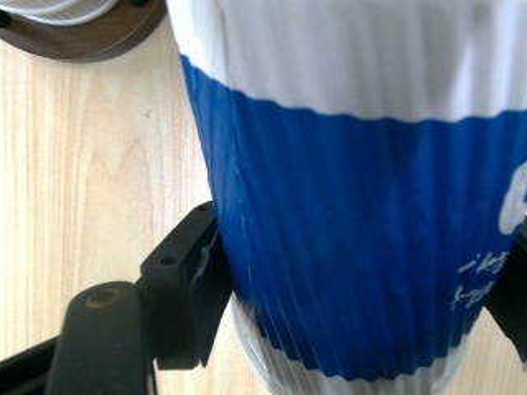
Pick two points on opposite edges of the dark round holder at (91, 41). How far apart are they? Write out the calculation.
True size ~ 6.8 cm
Edge pixels: (10, 44), (157, 24)
Size in pixels = sqrt((157 - 10)**2 + (44 - 24)**2) = 148 px
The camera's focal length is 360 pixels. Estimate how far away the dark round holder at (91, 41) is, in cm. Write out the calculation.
Depth = focal length * true size / size in pixels = 360 * 6.8 / 148 = 16.5 cm
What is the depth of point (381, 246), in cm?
5.1
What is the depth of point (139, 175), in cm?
18.3
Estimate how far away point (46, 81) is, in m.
0.177
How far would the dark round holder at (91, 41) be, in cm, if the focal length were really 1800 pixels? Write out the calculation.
Depth = focal length * true size / size in pixels = 1800 * 6.8 / 148 = 82.7 cm
